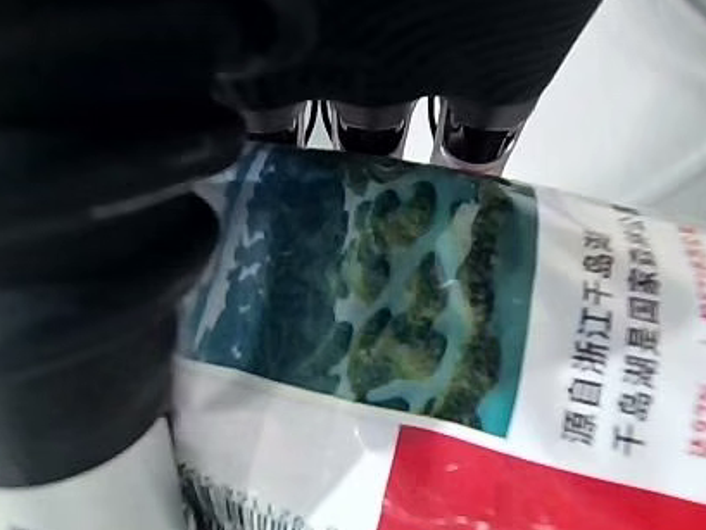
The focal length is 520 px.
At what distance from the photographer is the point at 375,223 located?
0.290ft

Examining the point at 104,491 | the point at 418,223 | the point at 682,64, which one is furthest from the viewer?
the point at 682,64

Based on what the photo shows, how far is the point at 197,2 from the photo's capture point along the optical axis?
47 mm

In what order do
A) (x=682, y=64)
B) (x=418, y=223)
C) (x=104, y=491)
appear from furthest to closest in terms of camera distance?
(x=682, y=64), (x=418, y=223), (x=104, y=491)

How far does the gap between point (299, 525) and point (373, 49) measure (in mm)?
69

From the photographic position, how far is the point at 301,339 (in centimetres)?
8.2

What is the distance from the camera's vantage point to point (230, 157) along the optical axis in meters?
0.06

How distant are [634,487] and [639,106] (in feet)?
1.42

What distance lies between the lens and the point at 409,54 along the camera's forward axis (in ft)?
0.23

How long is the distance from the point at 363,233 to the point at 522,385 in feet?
0.11

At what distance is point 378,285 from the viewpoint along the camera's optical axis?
0.08 meters

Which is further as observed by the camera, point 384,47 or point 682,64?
point 682,64

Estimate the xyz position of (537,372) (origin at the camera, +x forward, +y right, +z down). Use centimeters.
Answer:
(7.7, 2.7, 1.6)

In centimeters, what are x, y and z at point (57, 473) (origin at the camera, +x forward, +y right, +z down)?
(6.1, -3.6, 2.5)

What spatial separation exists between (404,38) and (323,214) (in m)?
0.03

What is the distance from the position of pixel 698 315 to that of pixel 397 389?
0.05 m

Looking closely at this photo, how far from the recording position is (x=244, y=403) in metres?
0.08

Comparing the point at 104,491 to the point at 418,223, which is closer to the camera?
the point at 104,491

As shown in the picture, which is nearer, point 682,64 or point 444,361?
point 444,361

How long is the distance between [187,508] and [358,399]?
0.113 feet

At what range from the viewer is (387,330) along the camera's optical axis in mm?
81

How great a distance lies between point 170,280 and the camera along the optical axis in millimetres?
57

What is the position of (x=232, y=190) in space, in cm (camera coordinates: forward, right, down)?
(9.3, -2.2, -1.3)
